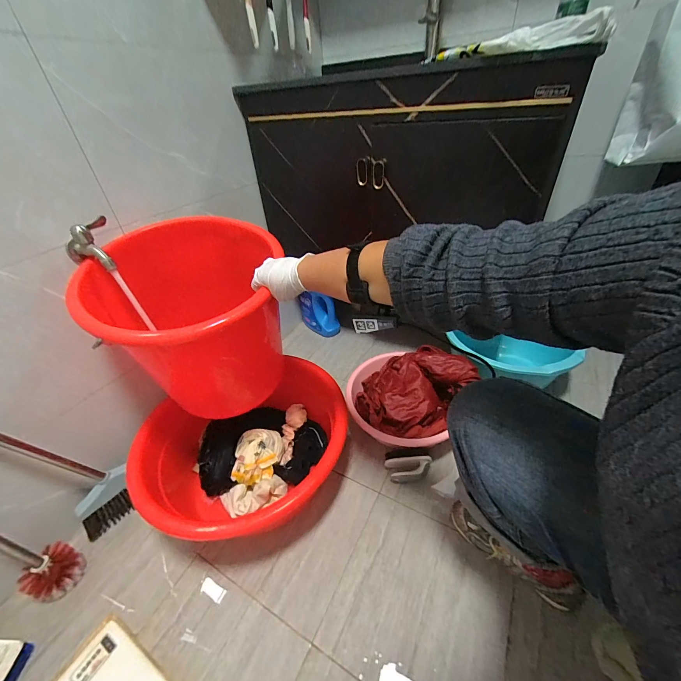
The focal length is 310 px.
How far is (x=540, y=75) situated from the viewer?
540 millimetres

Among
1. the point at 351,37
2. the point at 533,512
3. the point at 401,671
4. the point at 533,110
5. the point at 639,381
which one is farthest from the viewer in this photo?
the point at 351,37

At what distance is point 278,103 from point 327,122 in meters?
0.14

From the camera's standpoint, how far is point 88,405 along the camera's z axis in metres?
0.72

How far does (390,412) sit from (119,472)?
2.087 feet

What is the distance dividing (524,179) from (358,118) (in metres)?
0.38

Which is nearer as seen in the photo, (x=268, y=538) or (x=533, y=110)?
(x=533, y=110)

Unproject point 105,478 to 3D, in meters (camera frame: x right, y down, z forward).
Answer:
(-0.513, 0.302, 0.683)

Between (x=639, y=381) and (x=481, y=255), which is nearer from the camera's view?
(x=639, y=381)

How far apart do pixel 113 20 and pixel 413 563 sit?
1150 millimetres

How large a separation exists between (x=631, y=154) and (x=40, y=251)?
121.0 cm

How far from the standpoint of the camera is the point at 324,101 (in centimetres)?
71.5

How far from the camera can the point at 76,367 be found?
0.64 m

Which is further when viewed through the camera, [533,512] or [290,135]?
[290,135]

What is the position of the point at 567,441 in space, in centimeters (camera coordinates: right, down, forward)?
(25.8, 11.4, 35.6)

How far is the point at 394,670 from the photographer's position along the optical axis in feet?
1.68

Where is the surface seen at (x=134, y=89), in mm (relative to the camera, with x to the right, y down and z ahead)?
(-403, -492, 613)

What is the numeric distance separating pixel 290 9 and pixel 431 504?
3.894ft

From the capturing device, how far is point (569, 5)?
706 millimetres

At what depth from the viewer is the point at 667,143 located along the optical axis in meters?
0.64

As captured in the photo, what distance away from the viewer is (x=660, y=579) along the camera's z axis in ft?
0.58

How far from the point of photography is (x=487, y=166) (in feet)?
2.22

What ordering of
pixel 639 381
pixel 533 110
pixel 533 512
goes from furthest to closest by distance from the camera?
pixel 533 110, pixel 533 512, pixel 639 381
